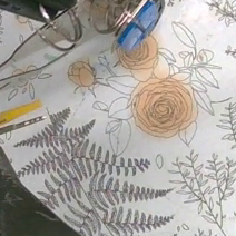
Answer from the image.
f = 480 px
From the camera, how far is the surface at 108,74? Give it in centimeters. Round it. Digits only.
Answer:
33
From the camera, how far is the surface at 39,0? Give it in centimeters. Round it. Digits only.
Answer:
13
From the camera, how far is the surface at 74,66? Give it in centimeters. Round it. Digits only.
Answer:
33
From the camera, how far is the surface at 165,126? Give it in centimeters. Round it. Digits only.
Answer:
33
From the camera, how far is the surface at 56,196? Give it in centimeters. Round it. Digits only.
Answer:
35
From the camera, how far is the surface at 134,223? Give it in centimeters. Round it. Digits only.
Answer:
34
